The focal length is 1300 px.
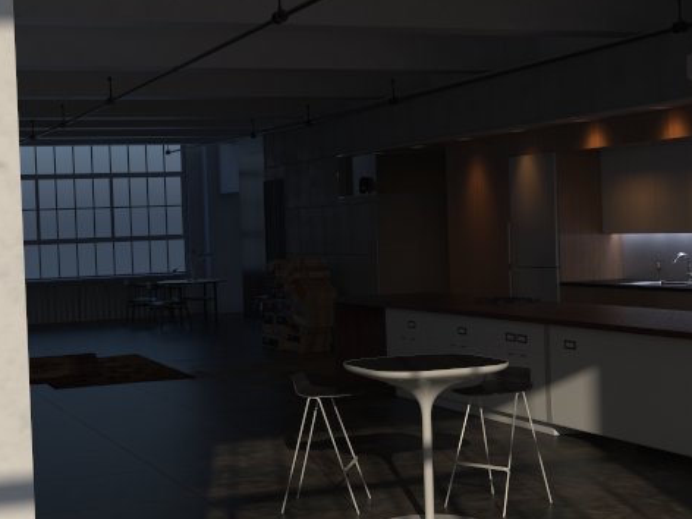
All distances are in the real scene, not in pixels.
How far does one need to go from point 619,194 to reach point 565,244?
0.78 m

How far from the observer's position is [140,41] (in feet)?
44.2

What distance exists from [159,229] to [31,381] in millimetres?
11967

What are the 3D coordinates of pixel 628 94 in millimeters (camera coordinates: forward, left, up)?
(11962, -2573, 1507)

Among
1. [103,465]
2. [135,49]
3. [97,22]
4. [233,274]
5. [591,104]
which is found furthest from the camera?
[233,274]

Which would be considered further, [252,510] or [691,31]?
[691,31]

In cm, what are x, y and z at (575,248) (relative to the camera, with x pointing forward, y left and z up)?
(1412, -248, 12)

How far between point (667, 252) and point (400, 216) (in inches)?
182

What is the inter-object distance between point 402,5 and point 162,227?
16334mm

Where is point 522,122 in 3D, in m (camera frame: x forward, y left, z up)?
(13.69, -1.85, 1.44)

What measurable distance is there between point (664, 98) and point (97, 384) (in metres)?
7.17

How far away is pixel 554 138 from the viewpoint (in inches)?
553

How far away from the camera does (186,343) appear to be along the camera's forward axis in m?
20.0

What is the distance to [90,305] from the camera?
26223 millimetres

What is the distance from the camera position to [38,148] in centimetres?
2611

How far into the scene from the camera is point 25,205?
2603 cm

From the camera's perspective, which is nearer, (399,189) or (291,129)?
(399,189)

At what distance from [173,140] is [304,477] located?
1718 centimetres

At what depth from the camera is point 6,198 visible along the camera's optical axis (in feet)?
5.44

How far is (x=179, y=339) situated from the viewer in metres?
20.9

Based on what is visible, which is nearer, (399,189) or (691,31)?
(691,31)

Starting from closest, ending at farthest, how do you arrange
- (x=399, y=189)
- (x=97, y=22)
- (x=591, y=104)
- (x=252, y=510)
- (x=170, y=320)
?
1. (x=252, y=510)
2. (x=97, y=22)
3. (x=591, y=104)
4. (x=399, y=189)
5. (x=170, y=320)

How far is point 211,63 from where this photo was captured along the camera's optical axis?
45.2 feet
